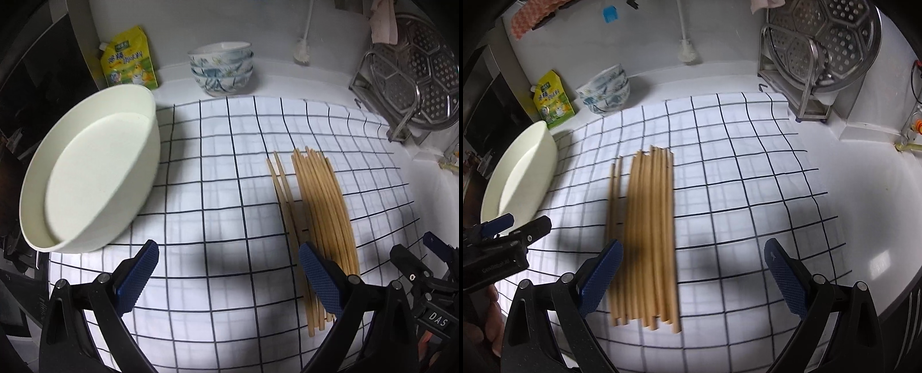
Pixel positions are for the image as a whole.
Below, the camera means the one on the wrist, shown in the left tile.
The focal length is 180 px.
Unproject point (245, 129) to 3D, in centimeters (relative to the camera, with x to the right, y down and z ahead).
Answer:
(2.6, -9.9, 26.5)

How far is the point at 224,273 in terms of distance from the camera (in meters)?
0.17

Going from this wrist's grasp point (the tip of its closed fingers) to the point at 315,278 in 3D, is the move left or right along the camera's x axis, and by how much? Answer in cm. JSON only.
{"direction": "right", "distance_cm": 4.8}

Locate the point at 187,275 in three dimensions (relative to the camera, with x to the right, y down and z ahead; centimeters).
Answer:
(-4.5, 9.1, 17.3)

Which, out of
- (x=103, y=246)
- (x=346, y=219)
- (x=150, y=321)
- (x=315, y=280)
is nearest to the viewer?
(x=315, y=280)

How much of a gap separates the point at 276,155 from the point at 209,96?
0.627 feet

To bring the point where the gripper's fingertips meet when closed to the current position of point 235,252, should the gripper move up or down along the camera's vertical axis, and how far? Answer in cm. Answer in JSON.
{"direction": "down", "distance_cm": 3.2}

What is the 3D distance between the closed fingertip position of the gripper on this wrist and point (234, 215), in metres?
0.07

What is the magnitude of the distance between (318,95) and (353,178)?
0.24 metres

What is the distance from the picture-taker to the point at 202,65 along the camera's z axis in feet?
0.76

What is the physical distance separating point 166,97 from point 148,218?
0.27 metres

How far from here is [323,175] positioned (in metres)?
0.23

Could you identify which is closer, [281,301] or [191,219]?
[281,301]

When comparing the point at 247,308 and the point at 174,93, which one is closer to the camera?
the point at 247,308

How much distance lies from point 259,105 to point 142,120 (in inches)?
7.89

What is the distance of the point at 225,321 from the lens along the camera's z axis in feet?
0.49

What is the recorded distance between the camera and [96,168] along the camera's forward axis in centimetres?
21.1

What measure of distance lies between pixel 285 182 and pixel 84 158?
1.065ft

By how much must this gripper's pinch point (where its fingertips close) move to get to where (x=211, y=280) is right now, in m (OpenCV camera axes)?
(-0.019, 0.060, 0.040)

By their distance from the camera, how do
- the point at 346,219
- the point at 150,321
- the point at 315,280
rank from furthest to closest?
the point at 346,219 > the point at 150,321 > the point at 315,280

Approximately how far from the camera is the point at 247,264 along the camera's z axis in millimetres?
179

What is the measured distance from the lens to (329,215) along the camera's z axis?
200 millimetres

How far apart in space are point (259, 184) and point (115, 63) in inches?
16.34

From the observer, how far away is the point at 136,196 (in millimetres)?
171

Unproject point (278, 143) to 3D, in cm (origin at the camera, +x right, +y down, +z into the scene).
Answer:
(7.4, -7.5, 25.4)

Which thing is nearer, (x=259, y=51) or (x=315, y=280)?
(x=315, y=280)

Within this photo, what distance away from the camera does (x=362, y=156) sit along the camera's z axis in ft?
0.81
